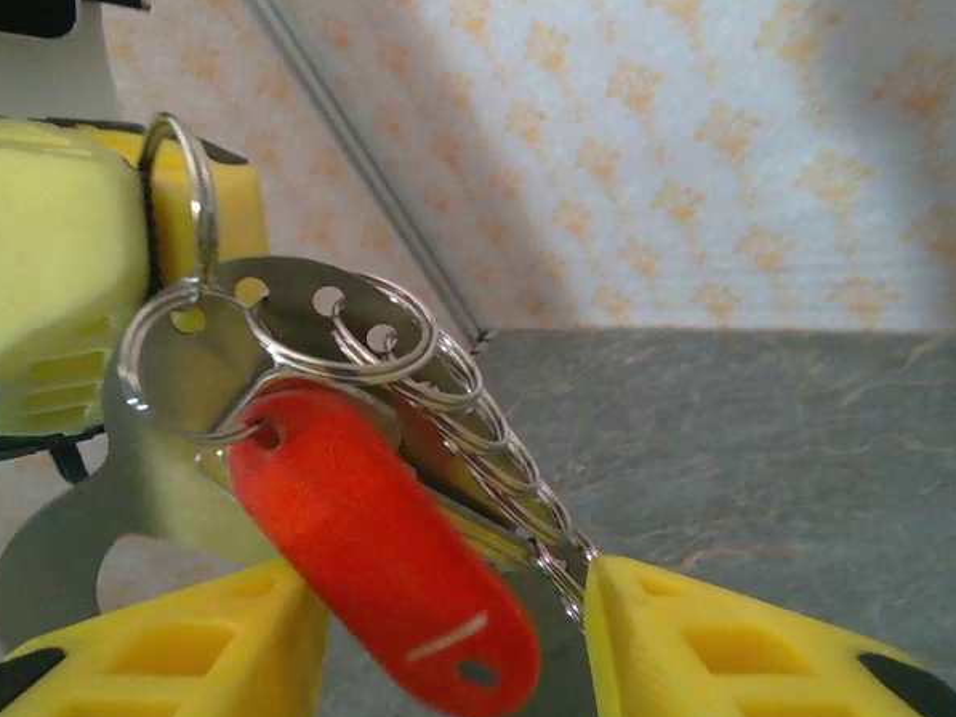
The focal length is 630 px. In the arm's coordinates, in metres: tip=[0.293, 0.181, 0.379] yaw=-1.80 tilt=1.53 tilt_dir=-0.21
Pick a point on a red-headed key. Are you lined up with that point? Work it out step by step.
Red-headed key: at (370, 554)
Spot straight below the gripper: (458, 583)
Gap right in the image ≈ 0.001 m
Gap up in the image ≈ -0.015 m, ignoring height (the point only appears above the landing spot because of the viewpoint)
Image right, in the arm's axes = (cos(yaw), sin(yaw)) = (cos(-1.80), sin(-1.80)) = (-0.227, -0.974)
Image up, in the arm's axes = (-sin(yaw), cos(yaw)) = (0.974, -0.227)
Move = gap right * image right + gap up * image up = 0.001 * (-0.227, -0.974) + (-0.015) * (0.974, -0.227) = (-0.015, 0.002) m
Target = tip + move = (0.293, 0.181) + (-0.015, 0.002) = (0.278, 0.183) m
Distance to move = sqrt((-0.015)^2 + 0.002^2) = 0.015 m
Lined up (within 0.02 m)? 0.015 < 0.02, so yes
